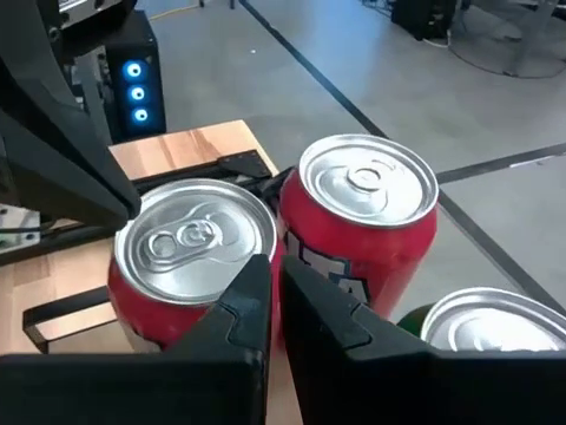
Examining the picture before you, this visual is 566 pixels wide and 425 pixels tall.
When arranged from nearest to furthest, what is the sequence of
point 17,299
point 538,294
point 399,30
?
point 17,299 → point 538,294 → point 399,30

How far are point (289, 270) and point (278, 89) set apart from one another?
7.944ft

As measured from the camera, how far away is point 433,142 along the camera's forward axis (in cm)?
210.2

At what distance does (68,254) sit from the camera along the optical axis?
431mm

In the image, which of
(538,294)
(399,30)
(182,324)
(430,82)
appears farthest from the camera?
(399,30)

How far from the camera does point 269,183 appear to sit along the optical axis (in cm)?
50.7

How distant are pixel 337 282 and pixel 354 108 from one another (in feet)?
7.420

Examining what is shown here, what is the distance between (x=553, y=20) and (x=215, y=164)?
3423 mm

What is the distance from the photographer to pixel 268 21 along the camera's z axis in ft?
10.330

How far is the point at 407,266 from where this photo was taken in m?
0.152

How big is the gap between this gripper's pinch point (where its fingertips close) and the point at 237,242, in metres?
0.022

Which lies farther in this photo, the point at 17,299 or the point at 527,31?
the point at 527,31

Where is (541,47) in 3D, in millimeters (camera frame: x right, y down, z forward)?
(1926, -1231, 3030)

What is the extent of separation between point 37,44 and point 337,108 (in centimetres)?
226.7

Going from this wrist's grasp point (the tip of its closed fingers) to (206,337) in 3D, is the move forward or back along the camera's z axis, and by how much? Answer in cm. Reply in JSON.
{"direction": "back", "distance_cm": 4.8}

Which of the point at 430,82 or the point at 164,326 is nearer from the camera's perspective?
the point at 164,326

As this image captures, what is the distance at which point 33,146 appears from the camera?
102 mm

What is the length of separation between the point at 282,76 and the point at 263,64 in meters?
0.207

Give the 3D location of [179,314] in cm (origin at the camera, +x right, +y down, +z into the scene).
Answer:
(-3.0, 3.0, 10.9)

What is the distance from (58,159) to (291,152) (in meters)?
1.867

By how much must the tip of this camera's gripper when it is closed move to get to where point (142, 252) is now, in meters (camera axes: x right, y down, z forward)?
(-0.044, -0.005, 0.008)

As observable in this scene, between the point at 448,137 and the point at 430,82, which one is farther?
the point at 430,82

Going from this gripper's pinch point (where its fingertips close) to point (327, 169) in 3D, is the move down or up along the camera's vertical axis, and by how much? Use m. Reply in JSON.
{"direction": "up", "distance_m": 0.035}

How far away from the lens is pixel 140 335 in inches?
4.52

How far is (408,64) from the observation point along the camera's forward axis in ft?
8.947

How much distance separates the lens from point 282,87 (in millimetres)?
2388

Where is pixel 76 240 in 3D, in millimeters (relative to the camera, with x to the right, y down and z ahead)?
(-247, 33, 434)
